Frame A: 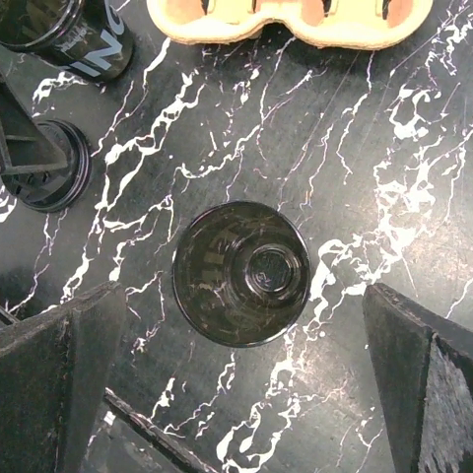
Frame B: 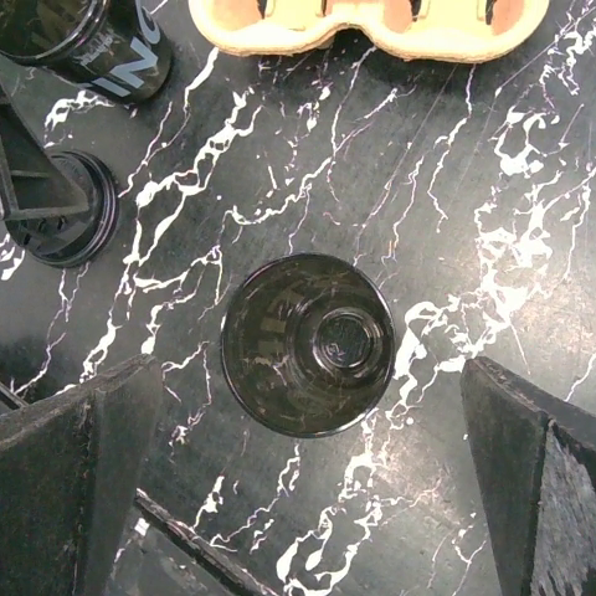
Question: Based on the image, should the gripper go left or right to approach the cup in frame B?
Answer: left

